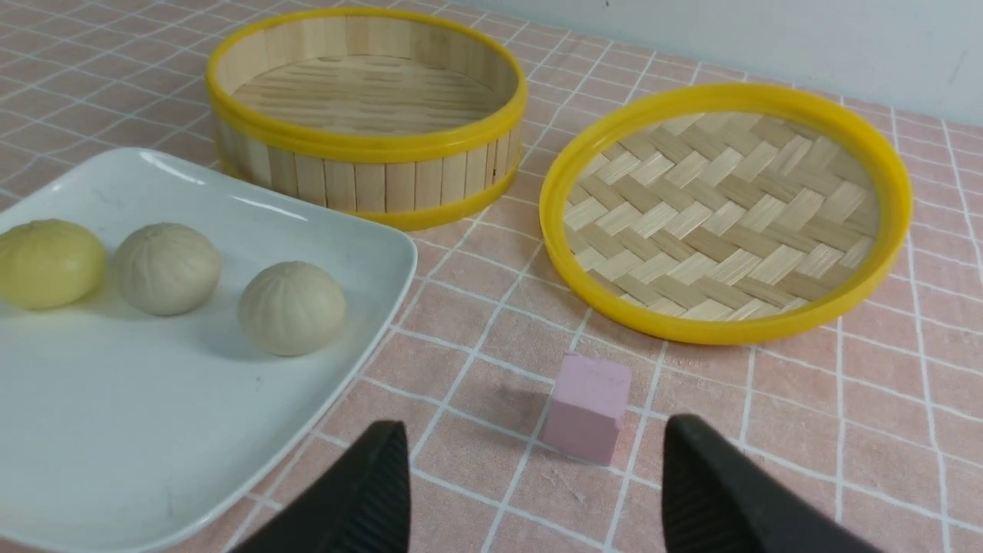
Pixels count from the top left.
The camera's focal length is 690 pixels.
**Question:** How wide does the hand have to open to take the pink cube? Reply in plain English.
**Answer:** Looks like 3.3 cm.

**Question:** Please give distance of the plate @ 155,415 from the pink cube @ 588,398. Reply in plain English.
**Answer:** approx 20.3 cm

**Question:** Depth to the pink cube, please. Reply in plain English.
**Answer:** The camera is 32.0 cm from the pink cube.

